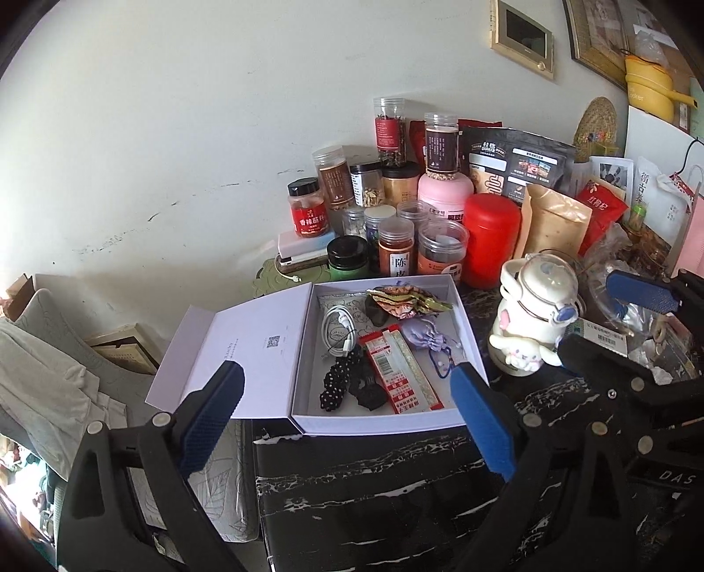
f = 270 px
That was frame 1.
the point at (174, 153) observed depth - 415 millimeters.
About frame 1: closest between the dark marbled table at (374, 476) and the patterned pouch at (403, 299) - The dark marbled table.
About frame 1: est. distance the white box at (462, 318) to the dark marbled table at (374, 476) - 242 millimeters.
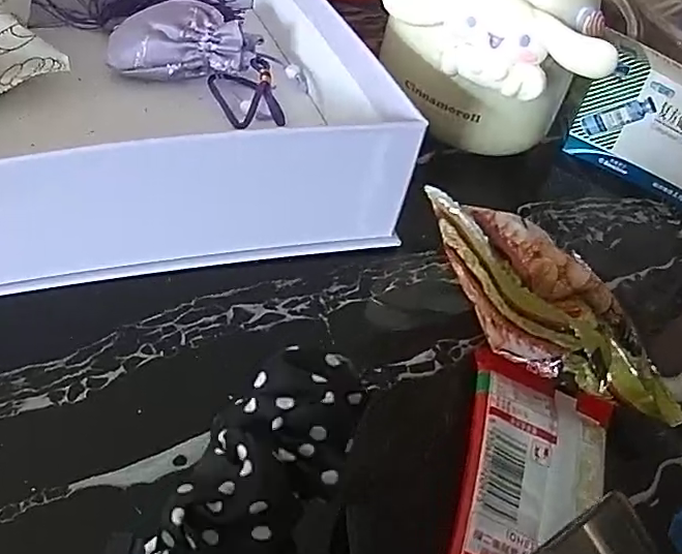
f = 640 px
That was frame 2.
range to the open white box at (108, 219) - 203 millimeters.
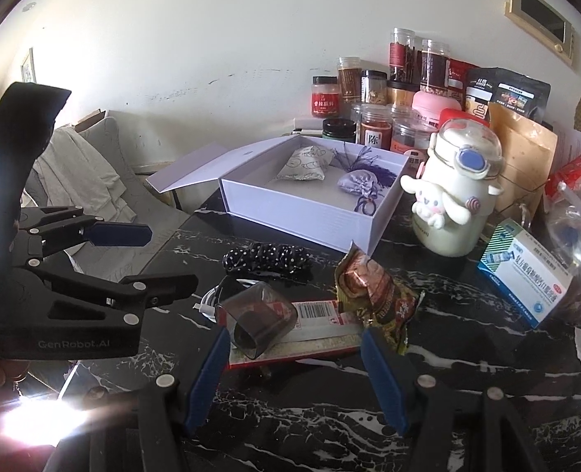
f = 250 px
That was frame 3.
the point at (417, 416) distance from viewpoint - 56 millimeters.
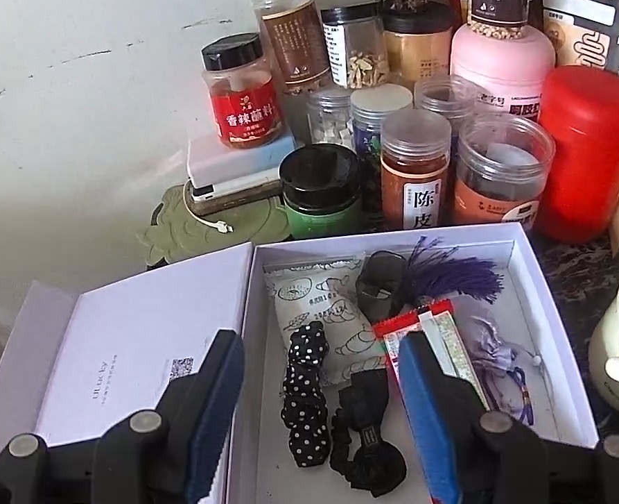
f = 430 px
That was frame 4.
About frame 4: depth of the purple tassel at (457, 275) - 355 millimeters.
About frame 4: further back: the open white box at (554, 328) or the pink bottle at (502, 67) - The pink bottle.
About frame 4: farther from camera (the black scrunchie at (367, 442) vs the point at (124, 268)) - The point at (124, 268).
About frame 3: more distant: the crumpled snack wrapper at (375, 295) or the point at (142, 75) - The point at (142, 75).
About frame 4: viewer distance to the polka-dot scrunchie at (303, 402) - 273 millimeters.
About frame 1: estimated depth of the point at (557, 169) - 325 millimeters.
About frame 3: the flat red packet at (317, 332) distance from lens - 206 millimeters.
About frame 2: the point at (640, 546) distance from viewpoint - 139 millimeters.
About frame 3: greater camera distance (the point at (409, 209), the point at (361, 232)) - The point at (409, 209).
